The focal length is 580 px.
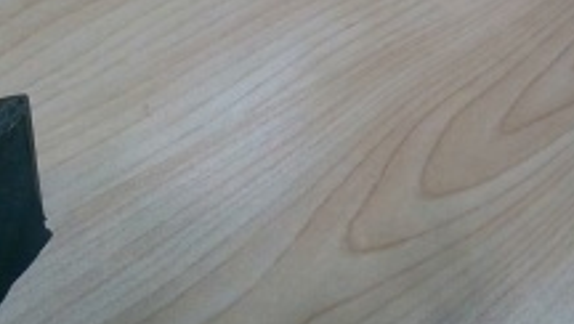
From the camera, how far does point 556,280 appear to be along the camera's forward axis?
0.148 metres

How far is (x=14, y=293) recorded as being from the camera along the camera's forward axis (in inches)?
4.65

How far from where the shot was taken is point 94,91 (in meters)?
0.151

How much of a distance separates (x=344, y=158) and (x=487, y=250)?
42 mm

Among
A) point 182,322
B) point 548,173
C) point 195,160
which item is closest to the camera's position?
point 182,322

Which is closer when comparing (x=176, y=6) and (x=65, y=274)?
(x=65, y=274)

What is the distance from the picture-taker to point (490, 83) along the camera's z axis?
18.6 centimetres

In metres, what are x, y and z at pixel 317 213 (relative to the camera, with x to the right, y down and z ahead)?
(0.007, 0.012, 0.144)

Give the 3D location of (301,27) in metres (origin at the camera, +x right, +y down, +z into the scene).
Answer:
(0.005, -0.043, 0.183)

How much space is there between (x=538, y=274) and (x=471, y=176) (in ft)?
0.097

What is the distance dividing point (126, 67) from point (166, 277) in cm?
6.3

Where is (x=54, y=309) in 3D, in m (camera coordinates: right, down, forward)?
(-0.047, 0.030, 0.118)

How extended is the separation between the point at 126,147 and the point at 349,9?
0.304 ft

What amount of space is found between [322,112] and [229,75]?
2.9 centimetres

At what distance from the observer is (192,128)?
15.1 centimetres

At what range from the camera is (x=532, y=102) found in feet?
0.608

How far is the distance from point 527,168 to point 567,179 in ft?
0.040

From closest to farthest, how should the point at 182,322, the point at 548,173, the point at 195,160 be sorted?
1. the point at 182,322
2. the point at 195,160
3. the point at 548,173

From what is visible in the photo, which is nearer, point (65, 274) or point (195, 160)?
point (65, 274)

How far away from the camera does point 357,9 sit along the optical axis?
0.194 meters

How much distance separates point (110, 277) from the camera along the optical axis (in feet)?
0.408

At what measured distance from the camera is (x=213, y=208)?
139 millimetres

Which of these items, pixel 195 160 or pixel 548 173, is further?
pixel 548 173
